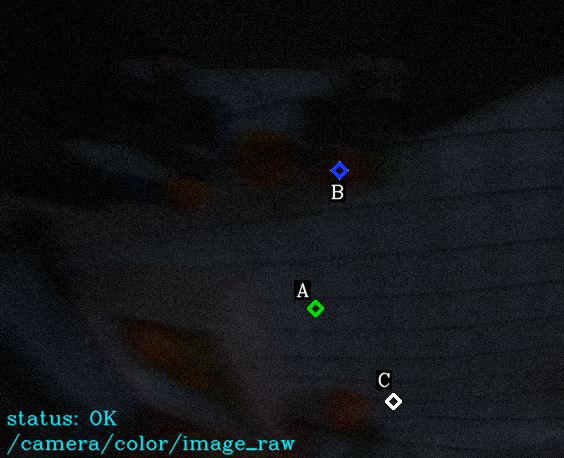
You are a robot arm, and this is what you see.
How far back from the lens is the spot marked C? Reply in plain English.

About 31.5 cm.

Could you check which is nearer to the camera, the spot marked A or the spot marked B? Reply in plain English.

Pretty sure it's the spot marked B.

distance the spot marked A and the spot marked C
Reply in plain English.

Around 15.5 cm, point to point.

